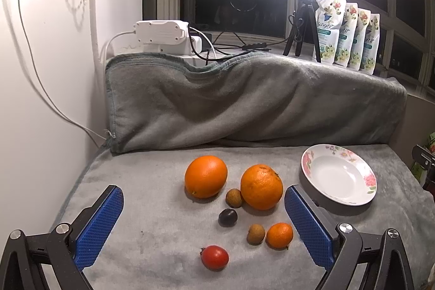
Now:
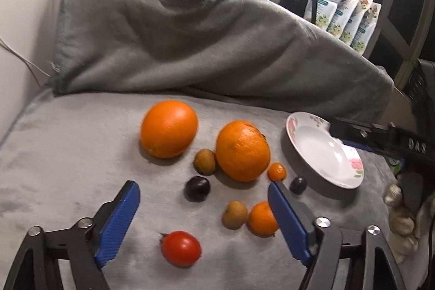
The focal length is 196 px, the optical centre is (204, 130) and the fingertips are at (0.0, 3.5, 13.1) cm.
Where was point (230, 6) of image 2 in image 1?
[240, 70]
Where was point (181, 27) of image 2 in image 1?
[205, 95]
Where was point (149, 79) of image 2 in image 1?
[188, 138]
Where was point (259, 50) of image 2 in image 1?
[271, 101]
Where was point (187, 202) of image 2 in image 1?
[221, 227]
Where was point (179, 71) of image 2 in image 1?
[210, 129]
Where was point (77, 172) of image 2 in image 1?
[140, 211]
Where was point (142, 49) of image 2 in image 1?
[179, 114]
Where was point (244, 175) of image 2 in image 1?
[262, 205]
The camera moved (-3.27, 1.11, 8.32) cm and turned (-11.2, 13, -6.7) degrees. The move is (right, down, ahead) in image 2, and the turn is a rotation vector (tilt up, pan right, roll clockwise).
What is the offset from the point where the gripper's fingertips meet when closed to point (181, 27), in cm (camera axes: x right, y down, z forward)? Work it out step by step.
Match in image 1: (205, 95)
Lens distortion: too large to triangulate
Estimated depth ≈ 26.1 cm
Right of the camera ≈ -3.4 cm
Down from the camera ≈ -15.3 cm
From the fingertips = (right, down, depth) − fingertips = (-3.4, -15.3, 26.1) − (0.0, 3.5, 13.1) = (-3.4, -18.8, 13.0) cm
Would closing now pinch that exact spot? no
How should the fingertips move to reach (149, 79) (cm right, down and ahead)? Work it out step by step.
Match in image 1: (188, 138)
Lens distortion: too large to triangulate
Estimated depth ≈ 30.2 cm
Right of the camera ≈ -8.8 cm
Down from the camera ≈ -8.2 cm
From the fingertips = (right, down, depth) − fingertips = (-8.8, -8.2, 30.2) − (0.0, 3.5, 13.1) = (-8.8, -11.7, 17.1) cm
Would closing now pinch that exact spot? no
